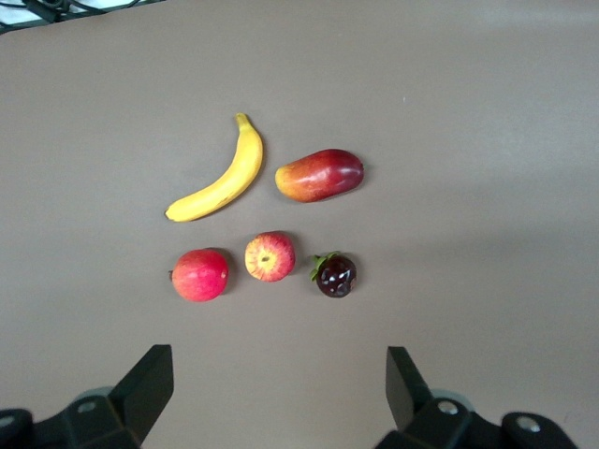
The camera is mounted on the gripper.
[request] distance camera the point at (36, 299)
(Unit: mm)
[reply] 614mm from the camera.
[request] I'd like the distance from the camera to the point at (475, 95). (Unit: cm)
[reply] 49.9cm.
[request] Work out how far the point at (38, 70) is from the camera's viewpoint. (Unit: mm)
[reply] 567mm or so.
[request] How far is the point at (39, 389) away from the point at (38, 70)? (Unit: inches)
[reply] approx 21.2in
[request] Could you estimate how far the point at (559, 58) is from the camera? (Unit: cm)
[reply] It's about 48.3cm away.
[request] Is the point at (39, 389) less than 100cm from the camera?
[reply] Yes.
